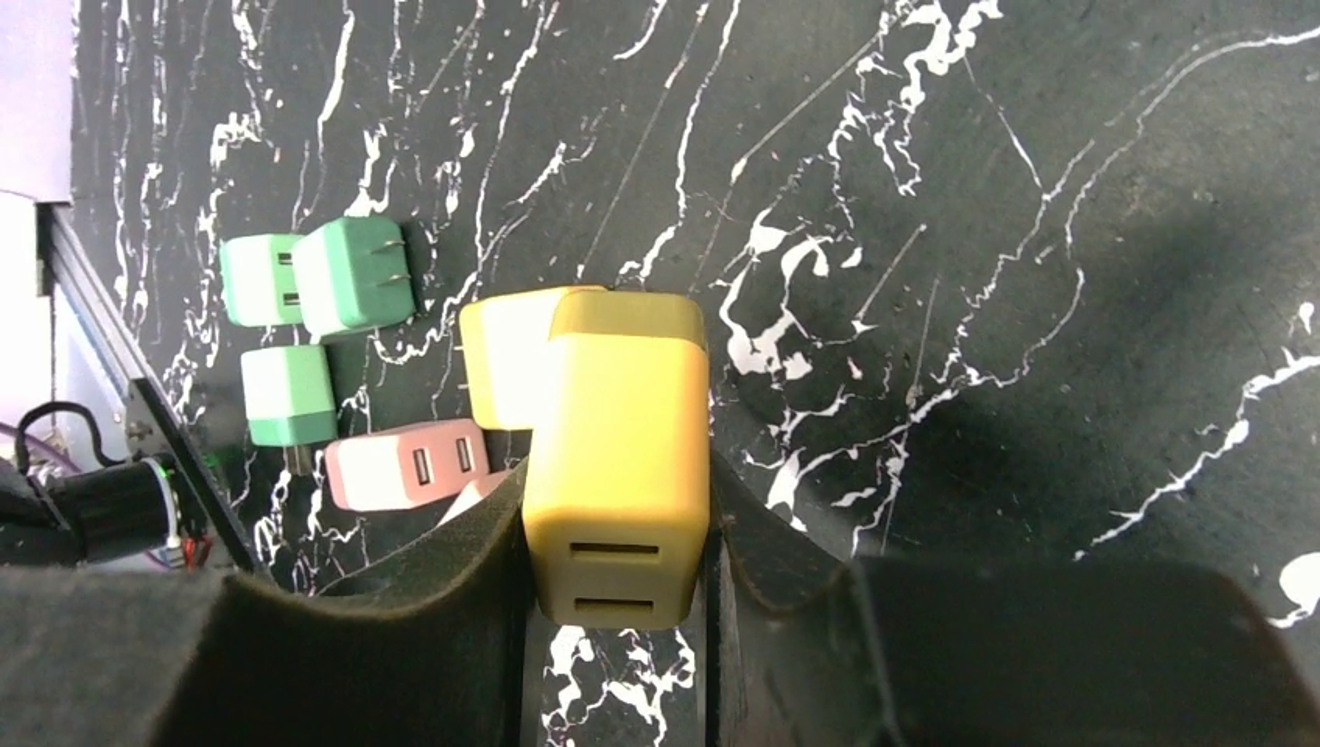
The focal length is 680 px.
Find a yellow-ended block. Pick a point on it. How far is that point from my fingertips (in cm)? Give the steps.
Where the fingertips would meet: at (625, 460), depth ≈ 14.9 cm
Yellow-ended block: at (617, 494), depth ≈ 9.7 cm
Ahead = object depth − fingertip depth = 9.7 − 14.9 = -5.2 cm
Right of the fingertips ≈ 0.2 cm
Down from the fingertips ≈ -0.1 cm
Total distance = √(ahead² + right² + down²) = √((-5.2)² + 0.2² + (-0.1)²) = 5.2 cm
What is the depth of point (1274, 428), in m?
0.12
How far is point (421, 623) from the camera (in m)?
0.06
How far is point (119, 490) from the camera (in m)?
0.43
